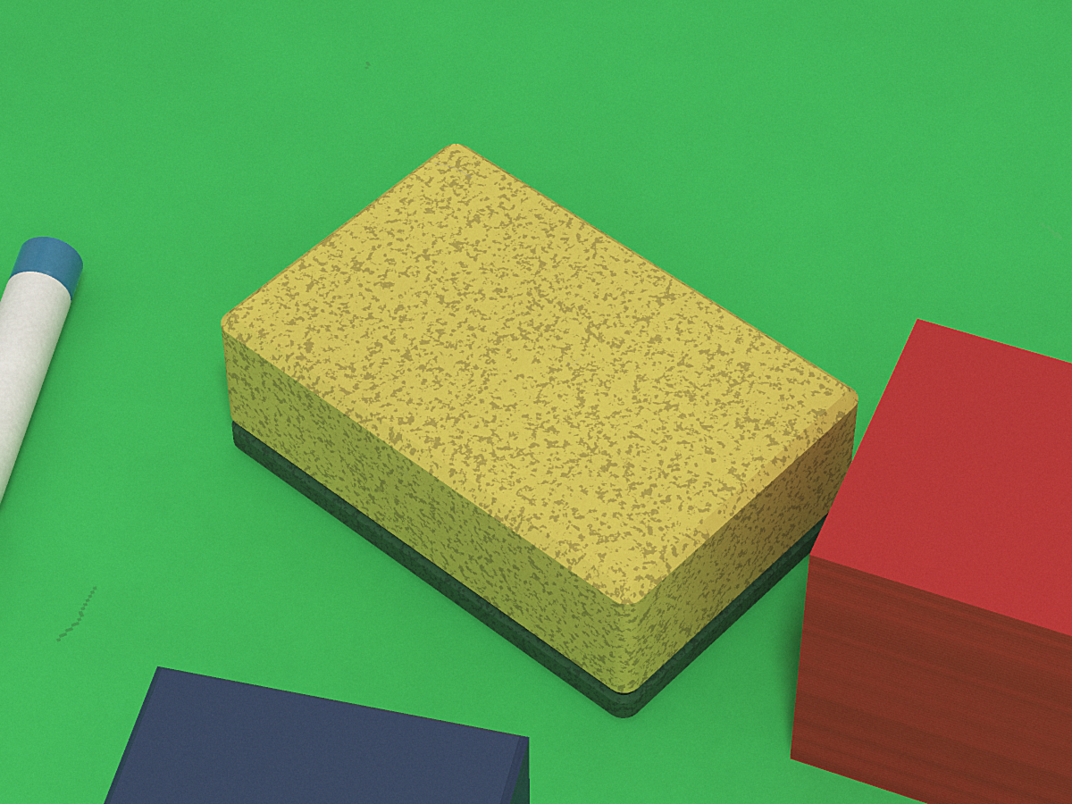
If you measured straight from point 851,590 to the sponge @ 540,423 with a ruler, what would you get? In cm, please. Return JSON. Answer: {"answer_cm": 6.8}
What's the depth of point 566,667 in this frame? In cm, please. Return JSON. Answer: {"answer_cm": 54.5}
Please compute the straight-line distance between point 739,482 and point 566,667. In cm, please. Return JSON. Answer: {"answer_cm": 4.3}
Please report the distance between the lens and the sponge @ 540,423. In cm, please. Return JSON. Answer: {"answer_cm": 54.3}
